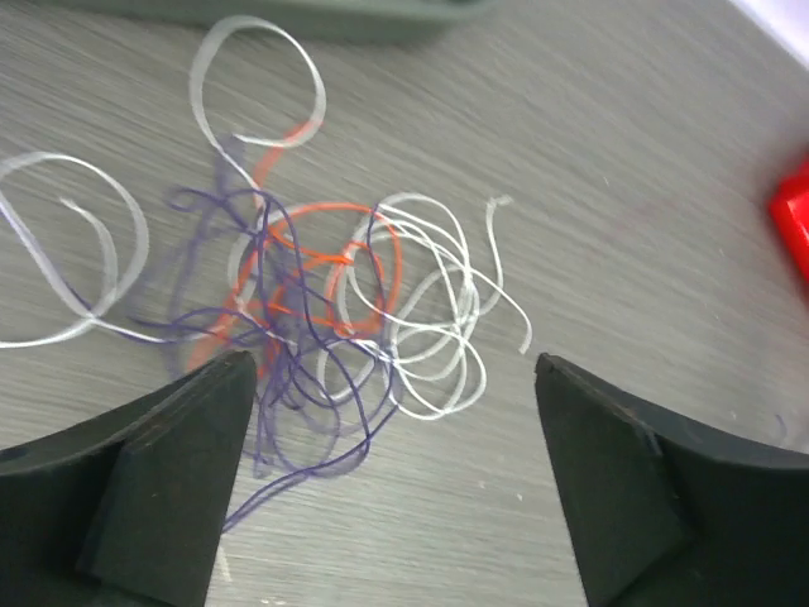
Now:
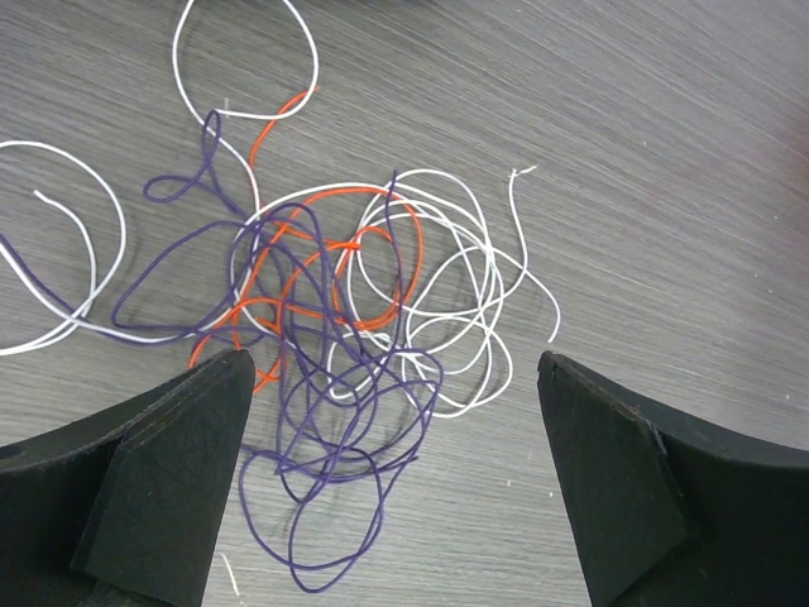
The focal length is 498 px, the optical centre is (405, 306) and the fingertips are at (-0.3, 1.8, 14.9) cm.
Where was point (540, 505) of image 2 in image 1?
[510, 506]
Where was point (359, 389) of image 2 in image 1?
[346, 392]
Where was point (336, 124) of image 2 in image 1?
[335, 153]
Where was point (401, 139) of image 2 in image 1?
[392, 169]
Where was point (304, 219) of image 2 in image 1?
[300, 234]
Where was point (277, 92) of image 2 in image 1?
[283, 122]
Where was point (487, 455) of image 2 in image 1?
[462, 458]
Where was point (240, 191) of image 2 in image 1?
[246, 207]
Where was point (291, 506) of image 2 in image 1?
[280, 498]
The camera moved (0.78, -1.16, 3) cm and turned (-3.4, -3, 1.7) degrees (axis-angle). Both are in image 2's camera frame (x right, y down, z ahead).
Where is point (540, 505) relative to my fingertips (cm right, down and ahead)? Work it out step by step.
In image 1: (510, 506)
Lens distortion: small
With the camera's turn undone = (510, 506) rotated by (3.4, 3, -1.7) degrees = (540, 471)
Shift in y = 471 - 505 = -34 px
Pixels from centre = 471 - 306 = 165 px
Depth = (focal length * move down - pixels from centre * move ahead) / shift = (498 * (-1.16) - 165 * 3) / (-34) = (-577.68 - 495) / (-34) = -1072.68 / (-34) = 31.5 cm
Right of the camera = (x - centre x) * depth / focal length = (540 - 405) * 31.5 / 498 = 8.5 cm
Down from the camera = (y - centre y) * depth / focal length = (505 - 306) * 31.5 / 498 = 12.6 cm
Offset = (right, down, depth) - fingertips = (8.5, 12.6, 31.5) - (-0.3, 1.8, 14.9) = (8.8, 10.8, 16.6) cm
Between the fingers? no
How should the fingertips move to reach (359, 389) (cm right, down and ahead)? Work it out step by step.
In image 1: (346, 392)
Lens distortion: small
With the camera's turn undone = (346, 392) rotated by (3.4, 3, -1.7) degrees = (375, 363)
Shift in y = 363 - 389 = -26 px
Pixels from centre = 363 - 306 = 57 px
Depth = (focal length * move down - pixels from centre * move ahead) / shift = (498 * (-1.16) - 57 * 3) / (-26) = (-577.68 - 171) / (-26) = -748.68 / (-26) = 28.8 cm
Right of the camera = (x - centre x) * depth / focal length = (359 - 405) * 28.8 / 498 = -2.7 cm
Down from the camera = (y - centre y) * depth / focal length = (389 - 306) * 28.8 / 498 = 4.8 cm
Offset = (right, down, depth) - fingertips = (-2.7, 4.8, 28.8) - (-0.3, 1.8, 14.9) = (-2.4, 3.0, 13.9) cm
Between the fingers? no
